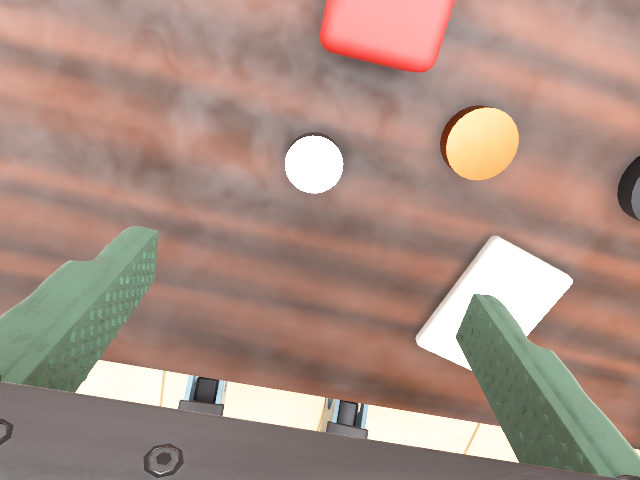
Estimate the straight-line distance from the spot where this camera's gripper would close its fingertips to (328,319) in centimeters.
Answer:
17.9

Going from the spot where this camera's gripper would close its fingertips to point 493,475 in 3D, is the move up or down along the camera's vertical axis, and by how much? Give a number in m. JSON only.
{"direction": "down", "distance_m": 0.018}

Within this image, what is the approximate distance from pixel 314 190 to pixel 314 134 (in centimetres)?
3.4

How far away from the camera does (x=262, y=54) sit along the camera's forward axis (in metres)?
0.253

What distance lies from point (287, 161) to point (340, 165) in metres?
0.033

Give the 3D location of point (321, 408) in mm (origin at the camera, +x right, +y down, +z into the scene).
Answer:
(5, 529, 1348)

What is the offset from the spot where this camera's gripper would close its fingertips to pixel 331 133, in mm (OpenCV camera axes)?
(9, -84, 119)

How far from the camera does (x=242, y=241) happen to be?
0.299 m

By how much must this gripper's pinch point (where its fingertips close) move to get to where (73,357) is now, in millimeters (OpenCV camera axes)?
(-53, 9, -58)

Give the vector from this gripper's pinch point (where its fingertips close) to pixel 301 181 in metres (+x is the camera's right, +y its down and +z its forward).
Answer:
(-0.010, -0.053, 0.117)

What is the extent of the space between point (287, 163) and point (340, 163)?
0.033 m

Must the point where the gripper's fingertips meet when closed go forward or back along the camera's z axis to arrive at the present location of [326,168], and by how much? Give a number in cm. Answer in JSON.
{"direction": "forward", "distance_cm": 11.4}

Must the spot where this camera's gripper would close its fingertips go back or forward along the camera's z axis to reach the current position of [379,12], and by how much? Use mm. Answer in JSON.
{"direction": "forward", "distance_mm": 49}

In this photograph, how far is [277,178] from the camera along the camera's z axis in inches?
11.11

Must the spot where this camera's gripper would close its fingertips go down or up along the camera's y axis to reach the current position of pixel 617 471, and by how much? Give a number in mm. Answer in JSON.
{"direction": "down", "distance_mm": 30}

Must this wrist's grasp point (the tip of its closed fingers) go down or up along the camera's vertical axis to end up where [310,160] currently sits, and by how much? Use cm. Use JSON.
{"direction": "up", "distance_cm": 6.5}

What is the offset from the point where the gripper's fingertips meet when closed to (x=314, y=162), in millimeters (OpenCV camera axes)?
(-2, -64, 112)

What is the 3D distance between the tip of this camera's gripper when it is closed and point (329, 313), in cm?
17.6

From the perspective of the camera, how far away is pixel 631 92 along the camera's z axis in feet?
0.867

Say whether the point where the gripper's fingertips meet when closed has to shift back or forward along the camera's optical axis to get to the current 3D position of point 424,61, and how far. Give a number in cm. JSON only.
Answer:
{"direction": "forward", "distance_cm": 5.8}
